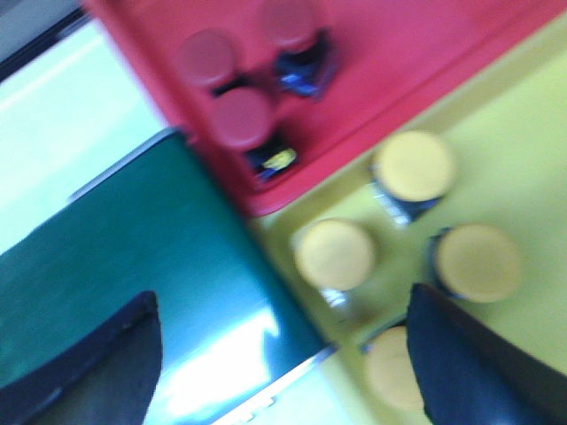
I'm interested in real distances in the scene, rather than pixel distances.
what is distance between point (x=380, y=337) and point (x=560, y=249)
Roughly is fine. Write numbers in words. fifteen centimetres
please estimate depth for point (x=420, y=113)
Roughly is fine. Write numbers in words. twenty-eight centimetres
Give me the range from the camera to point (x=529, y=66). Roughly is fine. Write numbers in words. twenty-nine centimetres
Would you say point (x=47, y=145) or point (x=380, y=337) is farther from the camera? point (x=47, y=145)
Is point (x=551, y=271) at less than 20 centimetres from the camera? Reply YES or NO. NO
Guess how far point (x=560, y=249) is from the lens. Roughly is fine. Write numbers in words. twenty-seven centimetres
